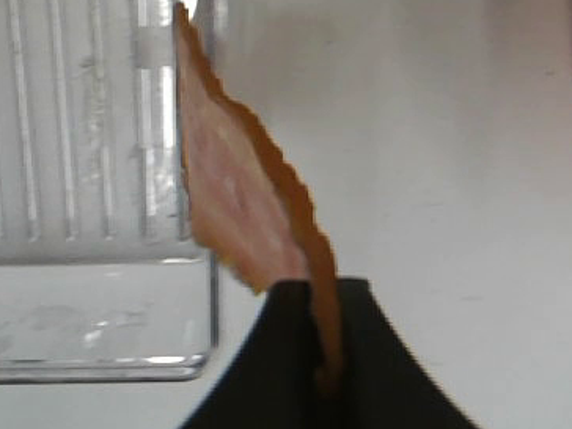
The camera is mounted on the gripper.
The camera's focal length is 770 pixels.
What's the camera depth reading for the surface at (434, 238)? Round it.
Approximately 24 centimetres.

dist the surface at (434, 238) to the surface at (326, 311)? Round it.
Approximately 14 centimetres.

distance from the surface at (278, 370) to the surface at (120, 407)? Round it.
Approximately 18 centimetres.

